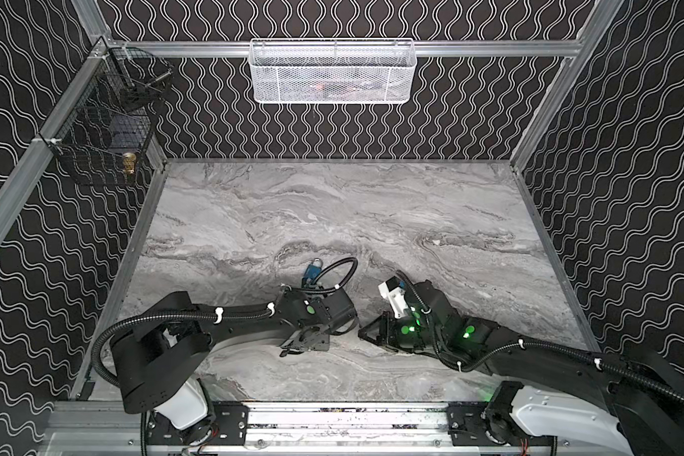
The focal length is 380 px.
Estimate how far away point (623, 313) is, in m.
0.817
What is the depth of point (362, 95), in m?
0.917
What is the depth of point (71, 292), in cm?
82.8
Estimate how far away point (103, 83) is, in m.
0.973
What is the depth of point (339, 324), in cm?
69.4
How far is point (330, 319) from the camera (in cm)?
66.4
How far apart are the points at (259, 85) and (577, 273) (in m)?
0.936
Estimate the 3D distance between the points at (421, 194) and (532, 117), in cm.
40.0
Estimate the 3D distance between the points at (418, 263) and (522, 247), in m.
0.299
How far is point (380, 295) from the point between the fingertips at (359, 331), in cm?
9.2
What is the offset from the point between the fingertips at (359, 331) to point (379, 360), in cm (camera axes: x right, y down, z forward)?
5.0, 7.7, 3.2
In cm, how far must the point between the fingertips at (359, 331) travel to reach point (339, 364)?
9.7
